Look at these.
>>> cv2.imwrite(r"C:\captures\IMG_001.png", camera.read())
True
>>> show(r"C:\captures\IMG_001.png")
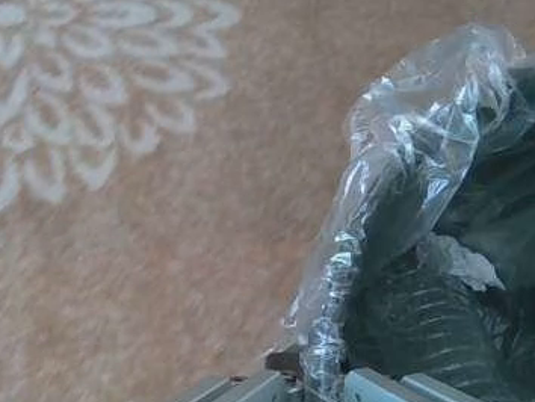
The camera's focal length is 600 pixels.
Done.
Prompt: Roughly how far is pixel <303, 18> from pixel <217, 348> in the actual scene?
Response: 14.7 inches

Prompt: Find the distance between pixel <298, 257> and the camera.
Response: 20.4 inches

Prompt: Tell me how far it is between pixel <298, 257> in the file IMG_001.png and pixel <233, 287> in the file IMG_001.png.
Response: 2.5 inches

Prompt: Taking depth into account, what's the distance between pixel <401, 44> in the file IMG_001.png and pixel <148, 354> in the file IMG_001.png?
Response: 16.7 inches

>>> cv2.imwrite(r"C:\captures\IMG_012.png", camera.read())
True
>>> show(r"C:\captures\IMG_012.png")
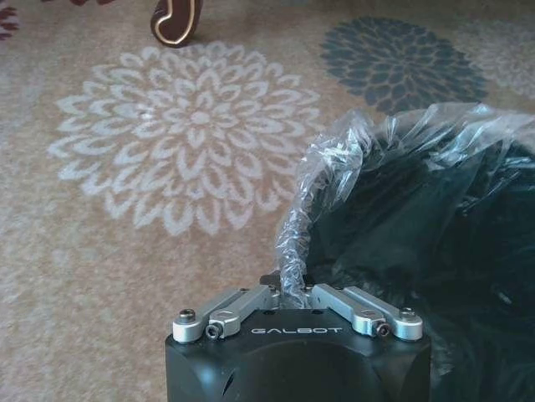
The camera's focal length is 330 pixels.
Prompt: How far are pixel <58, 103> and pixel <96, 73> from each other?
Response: 3.5 inches

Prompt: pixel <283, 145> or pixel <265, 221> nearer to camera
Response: pixel <265, 221>

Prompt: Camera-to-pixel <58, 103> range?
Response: 20.9 inches

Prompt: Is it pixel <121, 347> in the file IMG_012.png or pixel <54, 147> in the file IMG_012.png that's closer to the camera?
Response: pixel <121, 347> in the file IMG_012.png

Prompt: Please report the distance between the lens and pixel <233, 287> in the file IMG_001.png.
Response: 19.4 inches

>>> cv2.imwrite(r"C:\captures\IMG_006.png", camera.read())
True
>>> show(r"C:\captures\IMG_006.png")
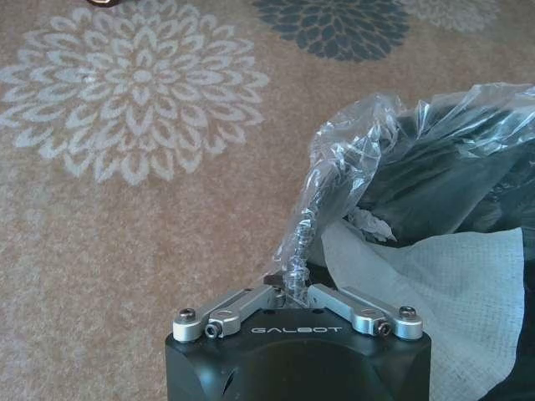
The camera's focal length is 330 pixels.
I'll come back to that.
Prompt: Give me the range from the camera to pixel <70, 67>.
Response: 22.5 inches

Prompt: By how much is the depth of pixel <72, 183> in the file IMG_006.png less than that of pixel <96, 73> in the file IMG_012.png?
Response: 4.0 inches

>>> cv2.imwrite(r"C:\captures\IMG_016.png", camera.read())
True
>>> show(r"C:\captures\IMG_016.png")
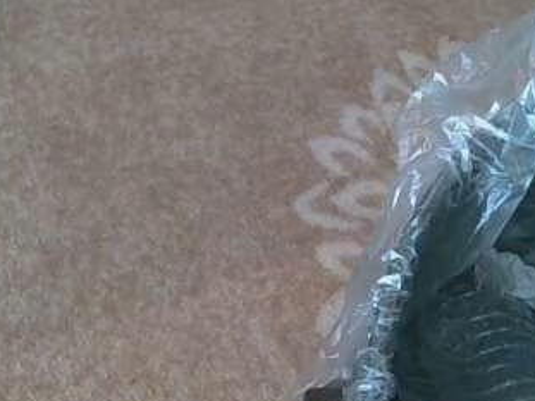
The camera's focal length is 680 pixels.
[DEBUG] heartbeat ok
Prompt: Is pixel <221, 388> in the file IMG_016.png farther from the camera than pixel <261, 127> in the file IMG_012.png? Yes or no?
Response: no

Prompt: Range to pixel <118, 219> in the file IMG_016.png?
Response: 20.3 inches

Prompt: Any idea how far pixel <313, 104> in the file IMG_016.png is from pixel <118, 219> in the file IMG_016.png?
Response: 7.7 inches

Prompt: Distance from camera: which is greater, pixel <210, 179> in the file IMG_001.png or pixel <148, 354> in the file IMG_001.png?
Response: pixel <210, 179> in the file IMG_001.png

